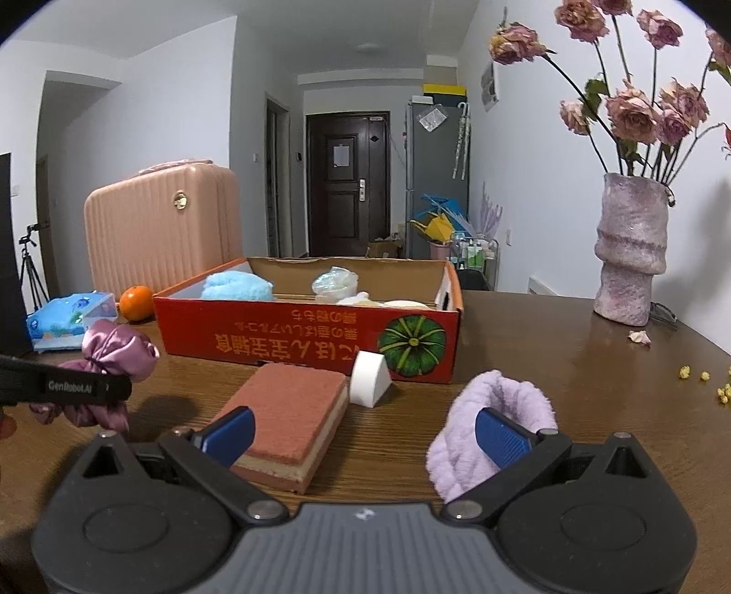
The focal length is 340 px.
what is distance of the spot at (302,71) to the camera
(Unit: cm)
347 centimetres.
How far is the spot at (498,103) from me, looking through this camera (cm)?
164 centimetres.
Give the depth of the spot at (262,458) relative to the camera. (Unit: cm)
18 centimetres.
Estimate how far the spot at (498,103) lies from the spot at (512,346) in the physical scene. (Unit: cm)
200 centimetres.
